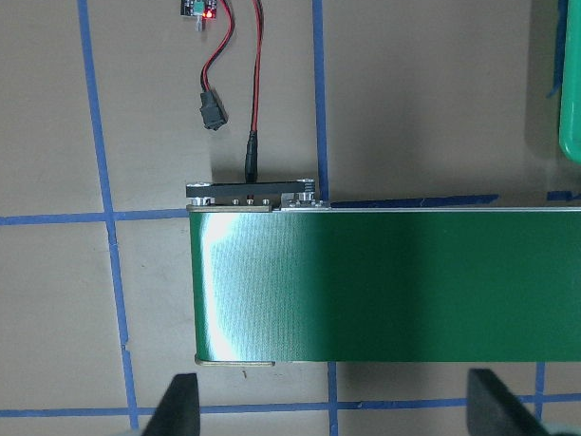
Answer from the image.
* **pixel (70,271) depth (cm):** 50.5
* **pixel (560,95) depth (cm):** 45.3
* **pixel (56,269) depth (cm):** 50.5
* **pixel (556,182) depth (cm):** 46.8
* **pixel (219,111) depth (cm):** 45.9
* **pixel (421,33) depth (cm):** 44.9
